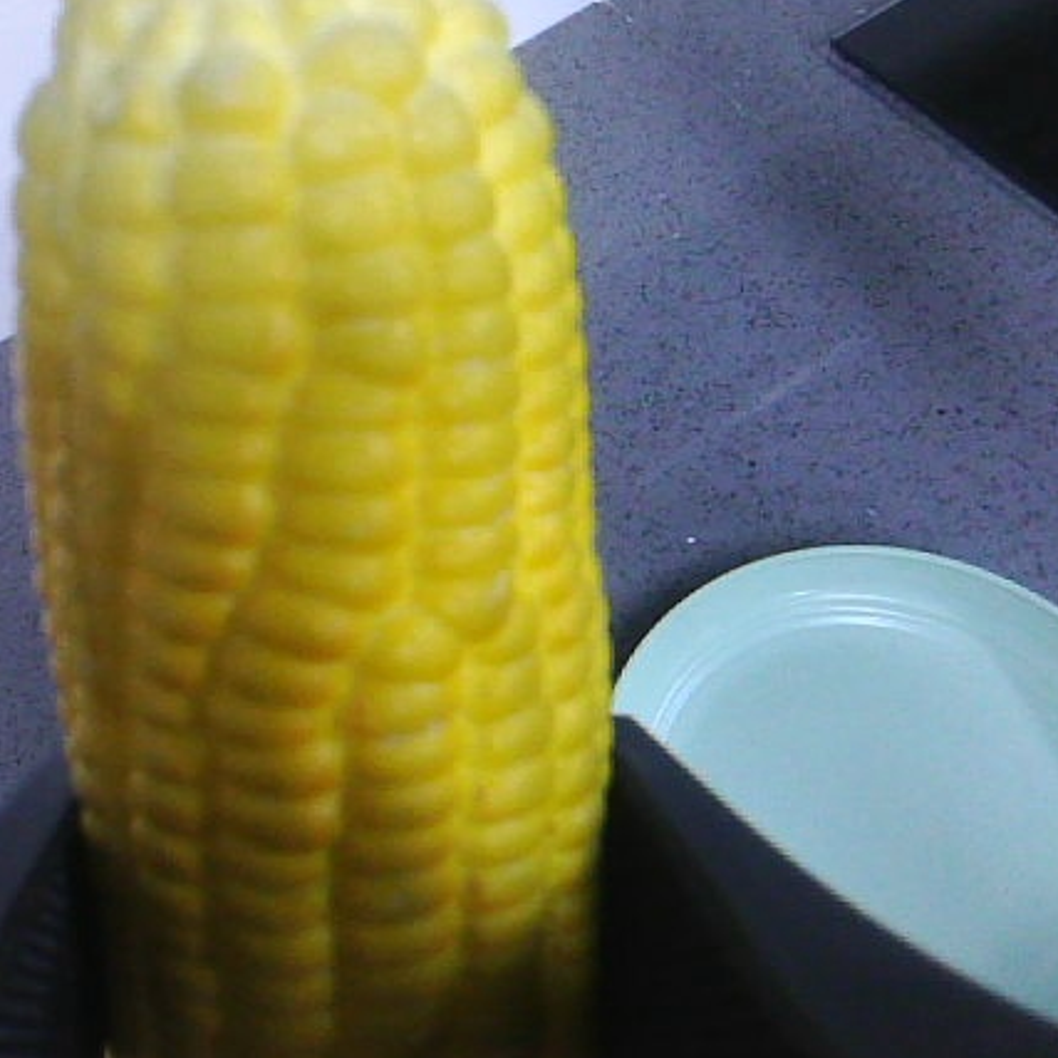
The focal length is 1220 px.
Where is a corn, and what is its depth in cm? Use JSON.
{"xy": [306, 395], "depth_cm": 8.1}
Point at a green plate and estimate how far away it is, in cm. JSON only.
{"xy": [915, 724], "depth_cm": 43.0}
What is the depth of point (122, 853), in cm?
9.7
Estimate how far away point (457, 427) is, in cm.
8.4
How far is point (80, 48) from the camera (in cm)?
8.3
